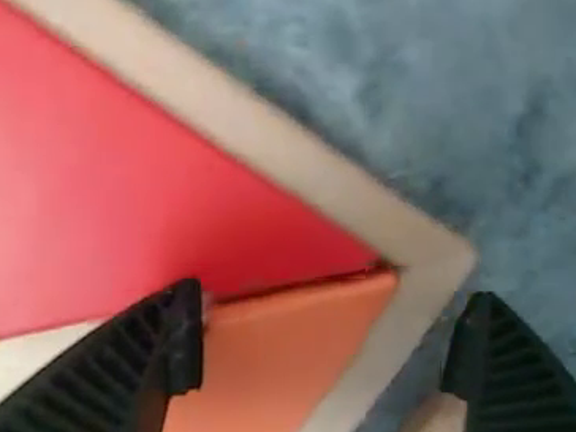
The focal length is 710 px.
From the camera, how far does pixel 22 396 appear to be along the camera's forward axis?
0.09 metres

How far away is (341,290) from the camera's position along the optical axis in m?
0.13

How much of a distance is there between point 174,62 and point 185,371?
0.05 meters

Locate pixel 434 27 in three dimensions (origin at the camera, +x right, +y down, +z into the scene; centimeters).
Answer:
(2.6, -3.3, 12.5)

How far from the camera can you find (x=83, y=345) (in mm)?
103

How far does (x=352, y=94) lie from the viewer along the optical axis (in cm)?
12.6

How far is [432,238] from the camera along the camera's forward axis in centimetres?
12.6

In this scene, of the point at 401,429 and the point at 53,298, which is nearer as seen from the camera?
the point at 53,298

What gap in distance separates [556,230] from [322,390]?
0.173 ft

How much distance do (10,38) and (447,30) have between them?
0.07m

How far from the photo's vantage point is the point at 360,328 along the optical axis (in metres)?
0.13

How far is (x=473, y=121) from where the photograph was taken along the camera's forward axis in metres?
0.13

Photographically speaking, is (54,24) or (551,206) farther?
(551,206)

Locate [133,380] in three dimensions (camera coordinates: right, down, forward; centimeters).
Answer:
(-2.2, 2.3, 10.0)

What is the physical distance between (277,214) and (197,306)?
2.1cm

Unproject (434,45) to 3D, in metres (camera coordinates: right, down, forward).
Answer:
(0.026, -0.030, 0.126)

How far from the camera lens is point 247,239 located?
0.12 m

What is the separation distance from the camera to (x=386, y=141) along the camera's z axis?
5.07 inches

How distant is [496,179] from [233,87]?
5.2 centimetres

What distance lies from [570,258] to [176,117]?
3.08 inches
